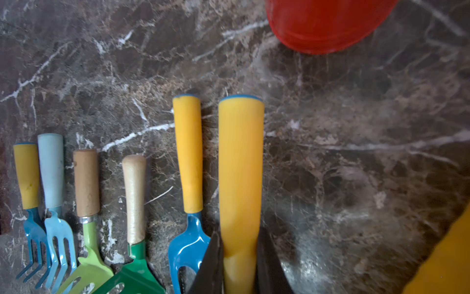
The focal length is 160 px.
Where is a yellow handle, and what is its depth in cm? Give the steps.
Pixel: (186, 104)
Opposite edges: (177, 155), (202, 153)
Span in pixels = √((202 - 177)² + (155 - 153)²) = 25 px
Real span ≈ 2.3 cm
Depth = focal length × real span / span in pixels = 160 × 2.3 / 25 = 14.7 cm
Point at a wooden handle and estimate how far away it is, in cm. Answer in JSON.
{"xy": [85, 157], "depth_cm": 20.6}
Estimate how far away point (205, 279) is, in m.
0.06
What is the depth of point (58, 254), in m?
0.27
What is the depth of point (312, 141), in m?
0.13
